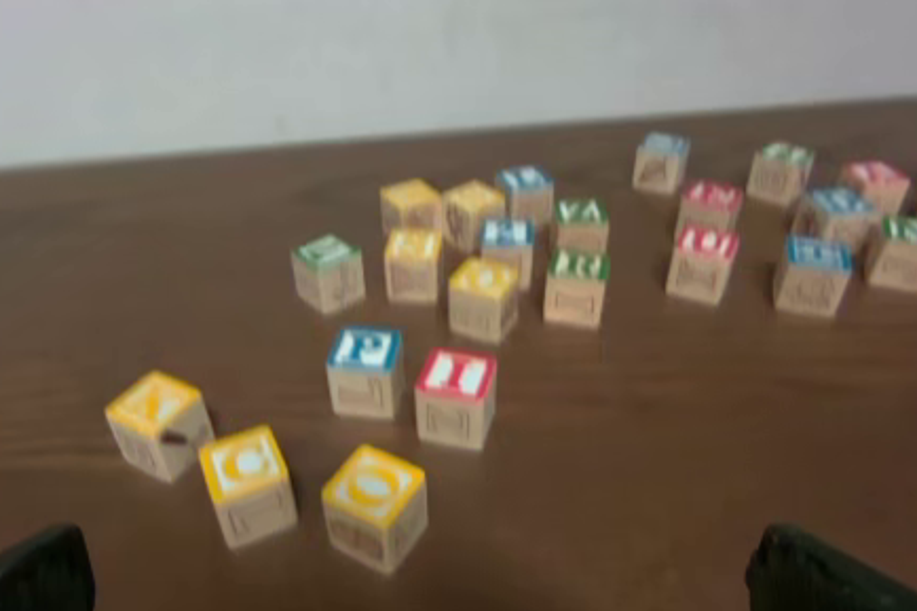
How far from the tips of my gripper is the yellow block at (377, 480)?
Around 6.5 inches to the yellow block at (377, 480).
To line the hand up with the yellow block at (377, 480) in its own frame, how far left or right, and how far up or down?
It's 0.5 inches left and 3.7 inches down in the gripper's frame.
